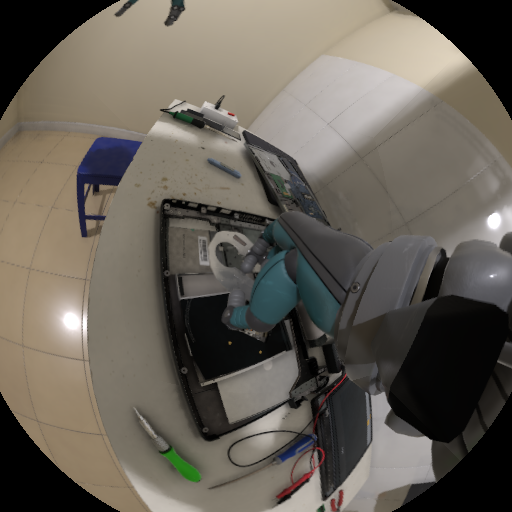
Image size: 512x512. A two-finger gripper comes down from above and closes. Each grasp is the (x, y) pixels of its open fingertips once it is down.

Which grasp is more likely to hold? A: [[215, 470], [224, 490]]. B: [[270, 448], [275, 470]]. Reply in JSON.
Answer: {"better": "B", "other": "off_balance"}

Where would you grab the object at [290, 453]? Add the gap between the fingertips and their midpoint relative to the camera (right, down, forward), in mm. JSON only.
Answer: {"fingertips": [[283, 443], [292, 457]], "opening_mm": 51, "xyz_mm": [52, 310, 148]}

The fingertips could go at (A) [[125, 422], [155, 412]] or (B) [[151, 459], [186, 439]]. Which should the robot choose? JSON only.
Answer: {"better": "B", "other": "off_balance"}

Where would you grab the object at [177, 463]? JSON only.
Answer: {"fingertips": [[152, 454], [179, 441]]}

